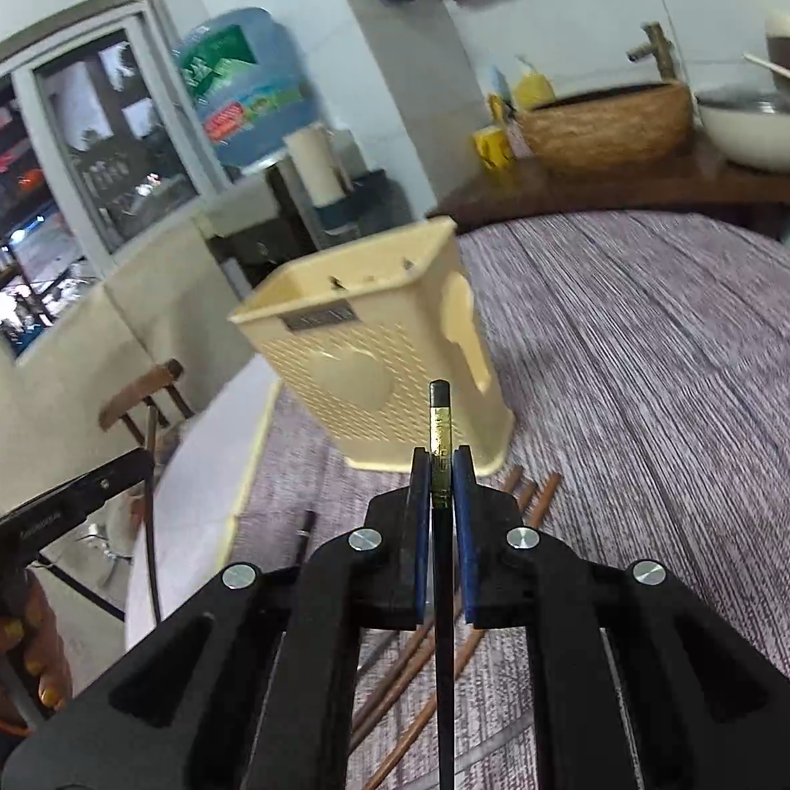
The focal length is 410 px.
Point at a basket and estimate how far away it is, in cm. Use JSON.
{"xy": [358, 325], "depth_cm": 20.4}
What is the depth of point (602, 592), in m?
0.066
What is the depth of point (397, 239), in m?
0.242
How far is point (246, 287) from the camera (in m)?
1.016
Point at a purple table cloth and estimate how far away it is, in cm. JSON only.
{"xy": [735, 421], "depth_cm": 21.1}
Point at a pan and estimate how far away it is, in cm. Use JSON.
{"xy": [735, 124], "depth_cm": 42.8}
